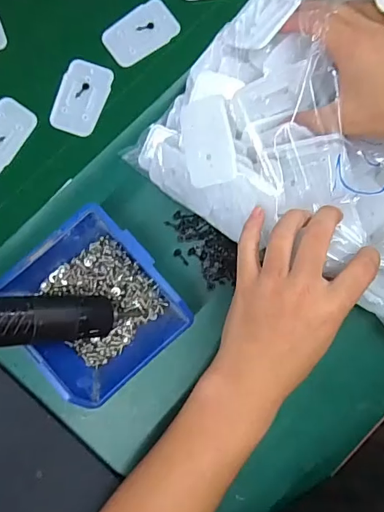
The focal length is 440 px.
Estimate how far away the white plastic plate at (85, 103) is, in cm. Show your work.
Endpoints: (94, 63), (69, 133)
Physical size ≈ 7.0 cm
Size in pixels = √((94 − 69)² + (133 − 63)²) = 74 px
Depth = focal length × physical size ÷ size in pixels = 440 × 7.0 ÷ 74 = 41.6 cm
